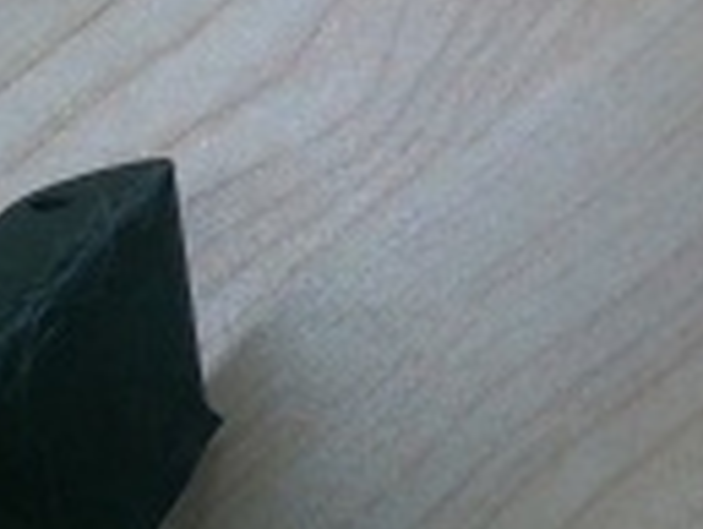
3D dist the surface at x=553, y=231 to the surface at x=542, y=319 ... 0.009m
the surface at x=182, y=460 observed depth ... 0.104m
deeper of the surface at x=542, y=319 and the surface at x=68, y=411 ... the surface at x=542, y=319
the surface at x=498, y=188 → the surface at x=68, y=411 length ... 0.049m
